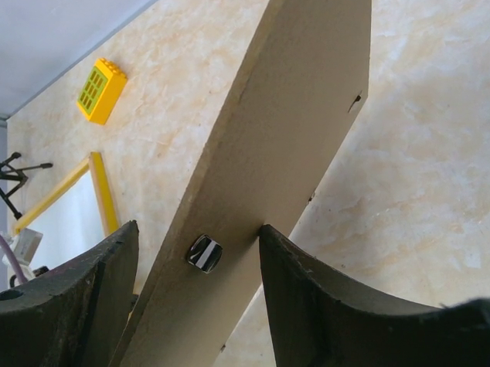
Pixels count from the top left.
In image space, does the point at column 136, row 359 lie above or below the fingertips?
Below.

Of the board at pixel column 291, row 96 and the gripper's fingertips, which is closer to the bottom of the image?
The gripper's fingertips.

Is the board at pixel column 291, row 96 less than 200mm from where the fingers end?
Yes.

